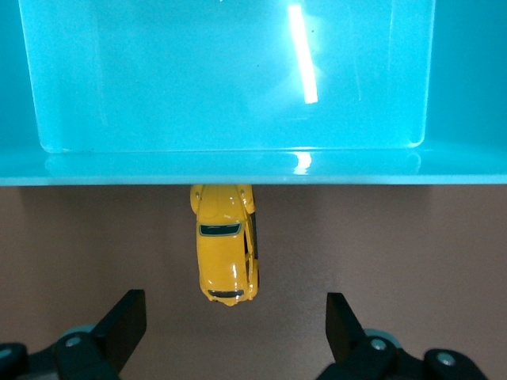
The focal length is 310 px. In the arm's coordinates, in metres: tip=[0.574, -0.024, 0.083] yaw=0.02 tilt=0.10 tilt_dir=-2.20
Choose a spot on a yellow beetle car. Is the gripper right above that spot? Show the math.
Yellow beetle car: pixel (224, 207)
Going straight down, the gripper lands at: (246, 265)
Offset right in the image: about -0.016 m
Offset up in the image: about 0.041 m
Image right, in the arm's axes = (cos(yaw), sin(yaw)) = (cos(0.02), sin(0.02)) = (1.000, 0.020)
Image up, in the arm's axes = (-sin(yaw), cos(yaw)) = (-0.020, 1.000)
Move = offset right * image right + offset up * image up = -0.016 * (1.000, 0.020) + 0.041 * (-0.020, 1.000) = (-0.017, 0.041) m
Goal = tip + move = (0.574, -0.024) + (-0.017, 0.041) = (0.557, 0.017) m
Length of the move = sqrt((-0.017)^2 + 0.041^2) = 0.044 m
Lined up (within 0.02 m)? 0.044 >= 0.02, so no
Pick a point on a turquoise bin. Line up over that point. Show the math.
Turquoise bin: pixel (123, 91)
Going straight down, the gripper lands at: (246, 265)
Offset right in the image: about -0.094 m
Offset up in the image: about 0.129 m
Image right, in the arm's axes = (cos(yaw), sin(yaw)) = (cos(0.02), sin(0.02)) = (1.000, 0.020)
Image up, in the arm's axes = (-sin(yaw), cos(yaw)) = (-0.020, 1.000)
Move = offset right * image right + offset up * image up = -0.094 * (1.000, 0.020) + 0.129 * (-0.020, 1.000) = (-0.097, 0.127) m
Goal = tip + move = (0.574, -0.024) + (-0.097, 0.127) = (0.477, 0.103) m
Length of the move = sqrt((-0.097)^2 + 0.127^2) = 0.160 m
Already lined up (within 0.02 m)? 0.160 >= 0.02, so no
